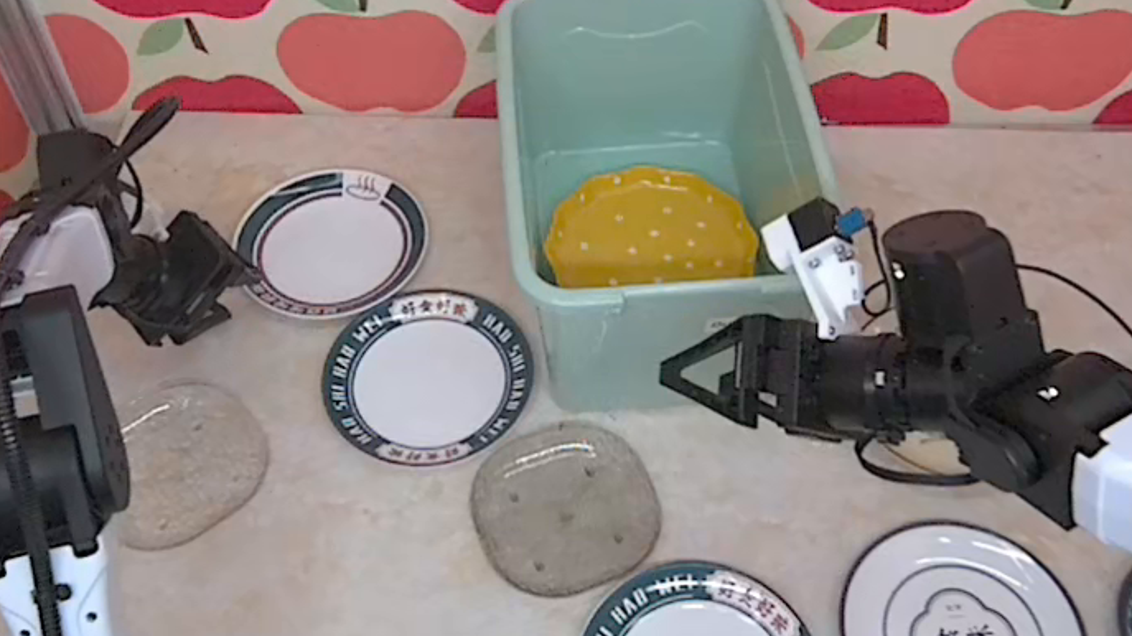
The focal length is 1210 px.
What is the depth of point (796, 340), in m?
0.71
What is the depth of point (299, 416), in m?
1.02
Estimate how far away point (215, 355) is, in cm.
107.4
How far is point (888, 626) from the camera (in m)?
0.90
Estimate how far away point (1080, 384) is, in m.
0.61
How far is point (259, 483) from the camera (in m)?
0.97
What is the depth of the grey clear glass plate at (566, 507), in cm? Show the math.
Edge pixels: (473, 507), (659, 507)
Actual size ≈ 14.9 cm
Apparent size = 659 − 473 = 186 px
Distance = focal length × actual size / apparent size = 1210 × 14.9 / 186 = 96.9 cm
